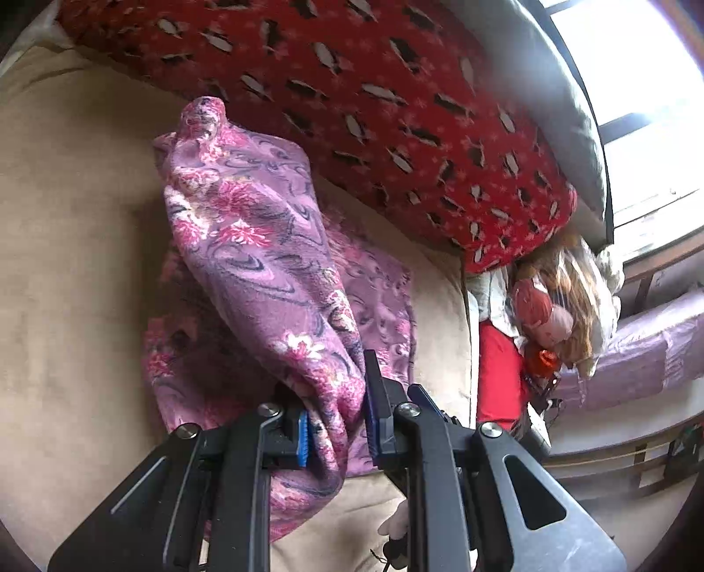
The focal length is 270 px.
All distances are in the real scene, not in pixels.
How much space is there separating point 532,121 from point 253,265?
378mm

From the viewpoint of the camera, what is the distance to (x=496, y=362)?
1.938ft

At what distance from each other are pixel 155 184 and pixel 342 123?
0.747 ft

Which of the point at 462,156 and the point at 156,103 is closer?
the point at 156,103

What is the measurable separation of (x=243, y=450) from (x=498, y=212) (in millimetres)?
469

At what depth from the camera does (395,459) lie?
0.068m

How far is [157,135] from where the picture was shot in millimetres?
185

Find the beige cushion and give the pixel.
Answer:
(66, 286)

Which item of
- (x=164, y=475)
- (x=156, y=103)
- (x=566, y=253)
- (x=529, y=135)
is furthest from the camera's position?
(x=566, y=253)

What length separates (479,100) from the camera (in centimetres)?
23.4

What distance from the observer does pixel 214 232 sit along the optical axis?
10.3 cm

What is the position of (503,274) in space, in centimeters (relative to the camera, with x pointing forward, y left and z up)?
(69.1, -47.1, 4.3)

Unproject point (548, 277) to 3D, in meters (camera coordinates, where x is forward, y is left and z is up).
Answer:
(0.652, -0.632, 0.034)

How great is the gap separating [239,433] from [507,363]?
29.88 inches

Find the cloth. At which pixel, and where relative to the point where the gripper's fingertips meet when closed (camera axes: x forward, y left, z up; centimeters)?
(264, 264), offset (-2.9, 3.0, 4.4)

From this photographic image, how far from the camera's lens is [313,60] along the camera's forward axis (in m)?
0.219

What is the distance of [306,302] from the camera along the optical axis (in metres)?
0.102

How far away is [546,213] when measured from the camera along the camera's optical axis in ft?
1.218

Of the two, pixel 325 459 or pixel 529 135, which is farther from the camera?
pixel 529 135
